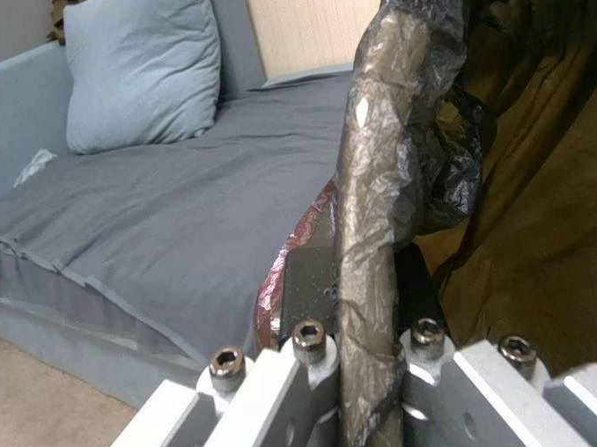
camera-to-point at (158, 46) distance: 107.0 centimeters
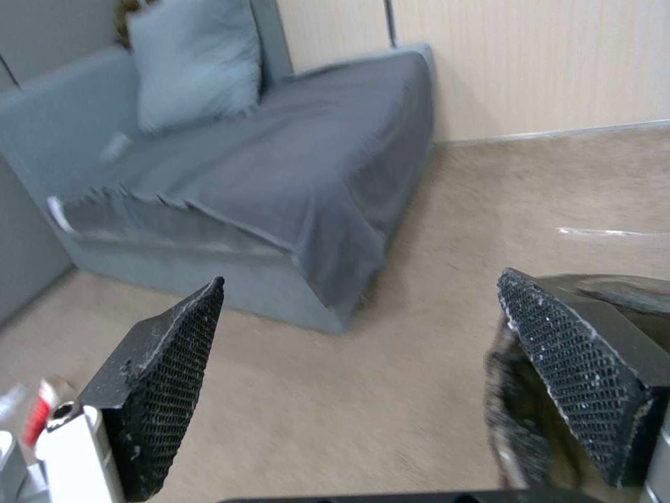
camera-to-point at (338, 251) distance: 61.3 centimeters
